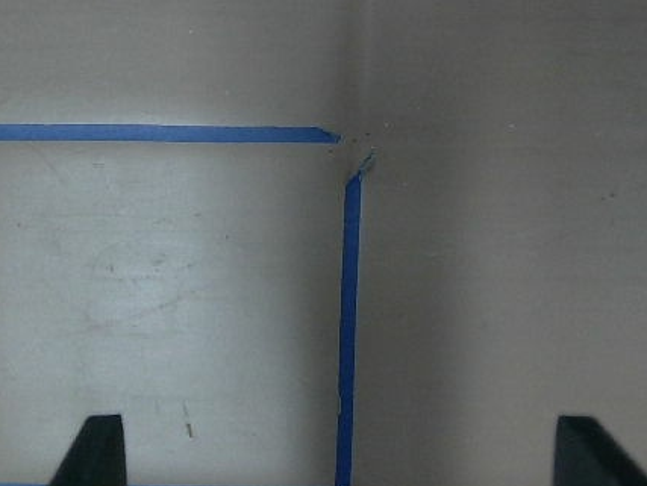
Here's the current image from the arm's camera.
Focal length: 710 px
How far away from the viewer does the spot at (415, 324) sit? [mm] 463 millimetres.
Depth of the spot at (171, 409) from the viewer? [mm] Close to 463 millimetres.
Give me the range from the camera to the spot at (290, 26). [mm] The depth is 415 millimetres.
